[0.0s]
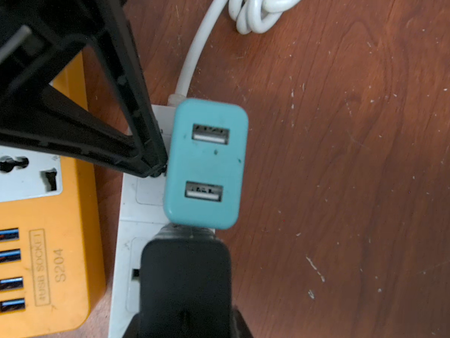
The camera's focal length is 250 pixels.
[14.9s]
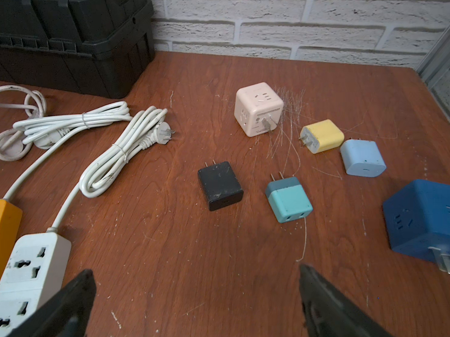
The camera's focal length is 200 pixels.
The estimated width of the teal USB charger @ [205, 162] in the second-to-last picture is 1.0 inches.
